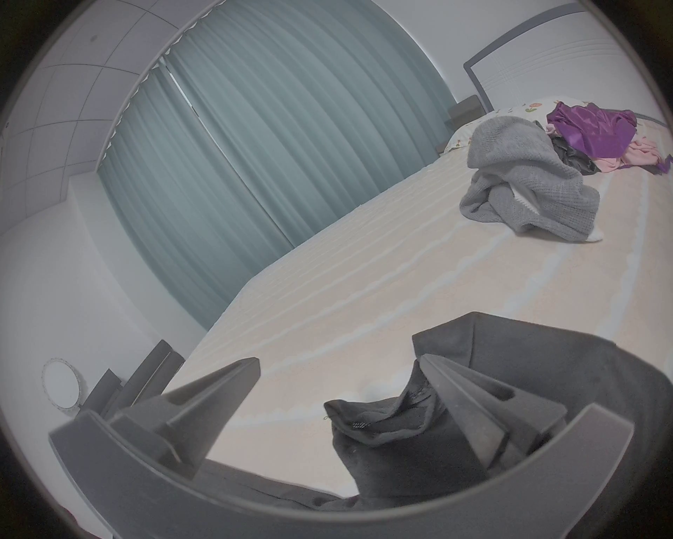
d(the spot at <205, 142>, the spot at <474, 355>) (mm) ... 1813
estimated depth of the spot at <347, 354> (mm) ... 187
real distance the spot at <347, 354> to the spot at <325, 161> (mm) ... 1288
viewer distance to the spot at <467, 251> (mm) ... 195
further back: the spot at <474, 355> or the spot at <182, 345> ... spot at <182, 345>
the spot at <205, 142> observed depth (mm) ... 1053
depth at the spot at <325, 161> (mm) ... 1157
